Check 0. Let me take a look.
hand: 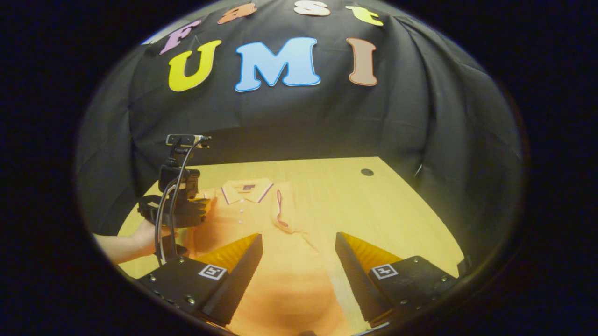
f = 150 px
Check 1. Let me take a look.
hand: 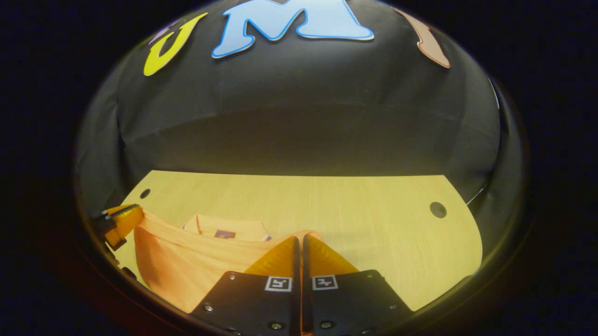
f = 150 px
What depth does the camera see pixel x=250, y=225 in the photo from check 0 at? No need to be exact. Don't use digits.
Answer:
thirty-three centimetres
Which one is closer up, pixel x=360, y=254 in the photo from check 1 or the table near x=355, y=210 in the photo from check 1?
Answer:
pixel x=360, y=254 in the photo from check 1
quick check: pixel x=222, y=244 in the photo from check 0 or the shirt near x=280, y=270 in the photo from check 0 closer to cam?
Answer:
the shirt near x=280, y=270 in the photo from check 0
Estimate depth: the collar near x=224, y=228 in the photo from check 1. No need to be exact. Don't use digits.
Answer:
twenty-two centimetres
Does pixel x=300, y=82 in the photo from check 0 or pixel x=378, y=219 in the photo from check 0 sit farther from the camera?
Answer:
pixel x=300, y=82 in the photo from check 0
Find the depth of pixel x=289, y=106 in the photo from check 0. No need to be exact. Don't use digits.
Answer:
fifty-four centimetres
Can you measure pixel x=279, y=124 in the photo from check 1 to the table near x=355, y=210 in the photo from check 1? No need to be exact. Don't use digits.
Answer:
twenty-four centimetres
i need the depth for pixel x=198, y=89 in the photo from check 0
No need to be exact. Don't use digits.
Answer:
forty-five centimetres
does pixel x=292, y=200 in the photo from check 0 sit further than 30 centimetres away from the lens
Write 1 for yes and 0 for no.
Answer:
1
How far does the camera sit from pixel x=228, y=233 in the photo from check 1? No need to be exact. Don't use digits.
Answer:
twenty-two centimetres
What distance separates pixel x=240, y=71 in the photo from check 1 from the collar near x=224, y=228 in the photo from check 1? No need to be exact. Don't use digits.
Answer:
thirty-five centimetres
